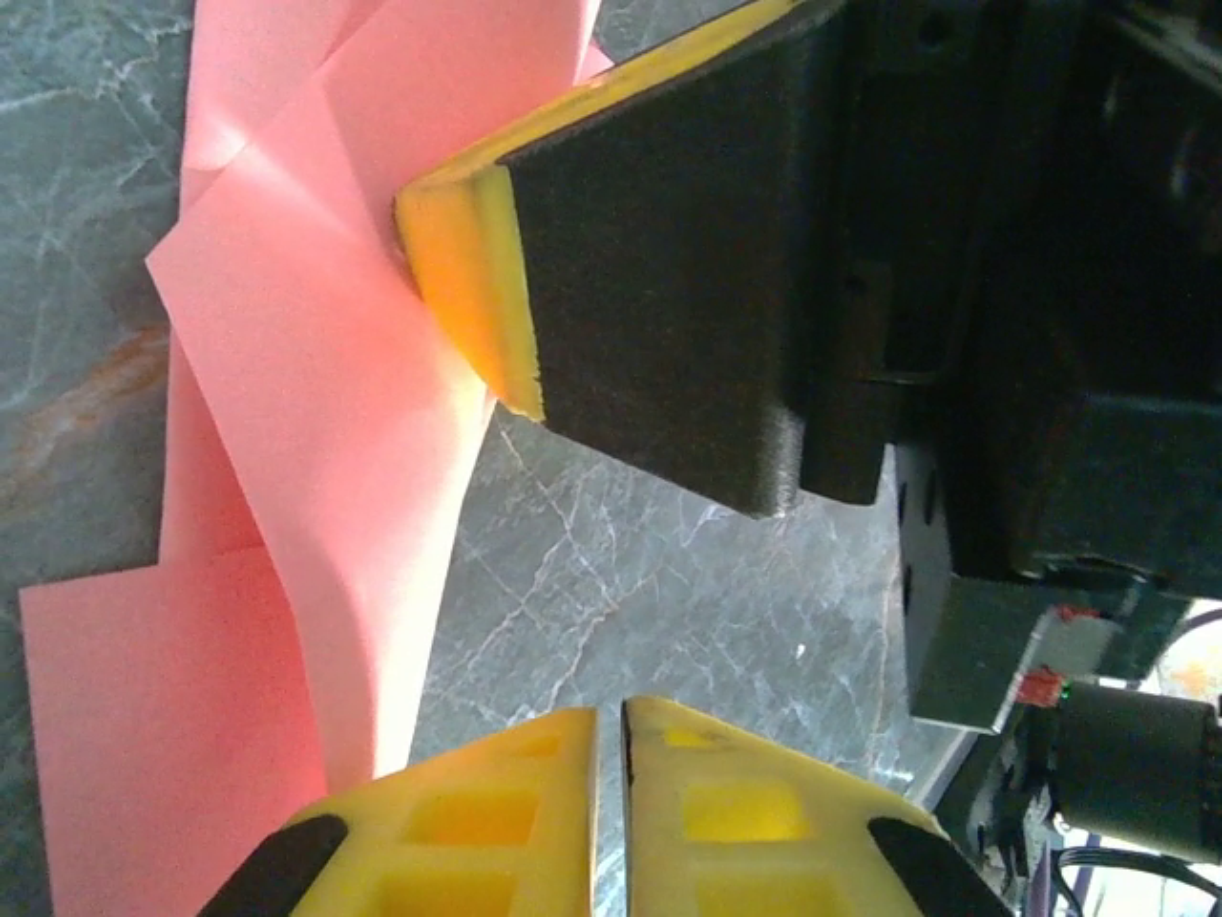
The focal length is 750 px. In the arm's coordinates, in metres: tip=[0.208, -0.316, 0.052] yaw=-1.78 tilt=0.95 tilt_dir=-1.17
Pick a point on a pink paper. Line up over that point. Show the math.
Pink paper: pixel (184, 759)
Spot straight below the gripper: (429, 685)
Error right in the picture ≈ -0.036 m
Error up in the picture ≈ -0.002 m
Picture right, in the arm's axes = (cos(yaw), sin(yaw)) = (cos(-1.78), sin(-1.78)) = (-0.208, -0.978)
Picture up, in the arm's axes = (-sin(yaw), cos(yaw)) = (0.978, -0.208)
Move = error right · picture right + error up · picture up = -0.036 · (-0.208, -0.978) + (-0.002) · (0.978, -0.208) = (0.006, 0.036) m
New position = tip + move = (0.208, -0.316) + (0.006, 0.036) = (0.214, -0.280) m
Length of the move = √(0.006² + 0.036²) = 0.036 m
Lined up already (within 0.02 m)? 0.036 ≥ 0.02, so no
